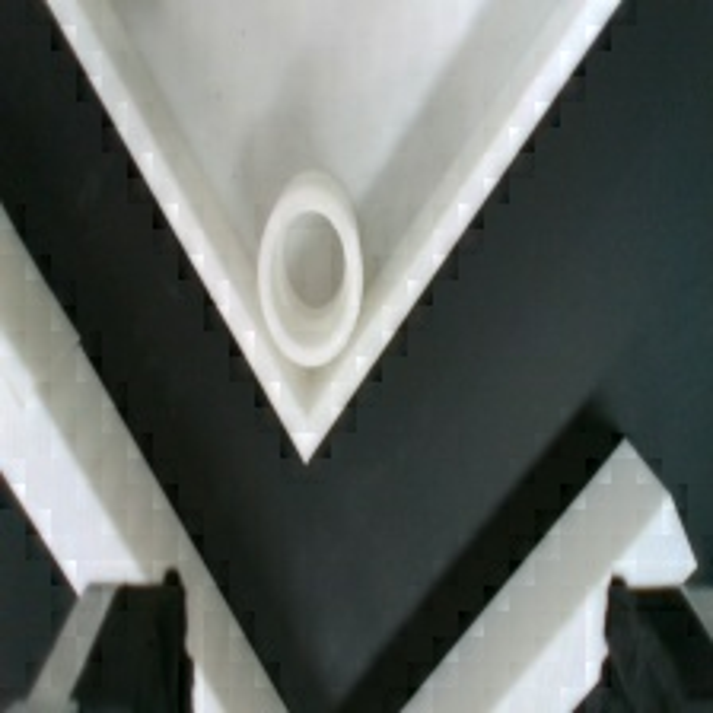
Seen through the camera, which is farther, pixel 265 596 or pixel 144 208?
pixel 265 596

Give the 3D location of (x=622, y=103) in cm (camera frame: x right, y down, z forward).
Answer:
(9.2, -4.9, 17.9)

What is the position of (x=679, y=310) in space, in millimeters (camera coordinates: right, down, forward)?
(121, -9, 191)

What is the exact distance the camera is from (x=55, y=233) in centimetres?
17.5

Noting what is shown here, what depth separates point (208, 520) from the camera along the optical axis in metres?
0.195

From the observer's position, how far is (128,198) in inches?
6.85

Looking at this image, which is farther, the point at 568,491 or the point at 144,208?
the point at 568,491

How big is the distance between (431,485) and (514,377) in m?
0.039

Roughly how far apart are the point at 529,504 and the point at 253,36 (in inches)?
5.63

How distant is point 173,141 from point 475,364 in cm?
11.5

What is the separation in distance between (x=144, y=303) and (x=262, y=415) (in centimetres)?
4.7

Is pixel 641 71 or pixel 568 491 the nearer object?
pixel 641 71

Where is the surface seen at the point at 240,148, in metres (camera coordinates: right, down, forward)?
(-0.042, -0.039, 0.174)

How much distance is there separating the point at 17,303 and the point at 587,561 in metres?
0.200

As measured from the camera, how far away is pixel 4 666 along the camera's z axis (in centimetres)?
20.5

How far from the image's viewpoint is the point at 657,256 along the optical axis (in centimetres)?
18.8

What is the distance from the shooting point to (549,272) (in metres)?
0.186

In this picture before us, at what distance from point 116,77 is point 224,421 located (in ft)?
0.250

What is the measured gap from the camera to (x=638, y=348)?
0.193 m

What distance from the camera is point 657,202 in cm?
18.5

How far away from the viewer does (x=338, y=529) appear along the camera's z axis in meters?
0.199
